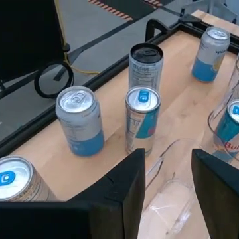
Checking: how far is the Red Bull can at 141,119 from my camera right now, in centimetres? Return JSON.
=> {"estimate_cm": 31.4}
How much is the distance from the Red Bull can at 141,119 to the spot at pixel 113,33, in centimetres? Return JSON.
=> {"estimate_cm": 223.5}
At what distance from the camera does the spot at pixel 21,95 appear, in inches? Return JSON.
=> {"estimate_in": 67.6}
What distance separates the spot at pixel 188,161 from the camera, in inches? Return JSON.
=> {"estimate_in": 15.6}
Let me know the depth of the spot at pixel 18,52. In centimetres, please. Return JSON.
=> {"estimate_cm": 165.6}
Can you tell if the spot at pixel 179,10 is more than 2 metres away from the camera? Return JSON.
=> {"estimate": true}
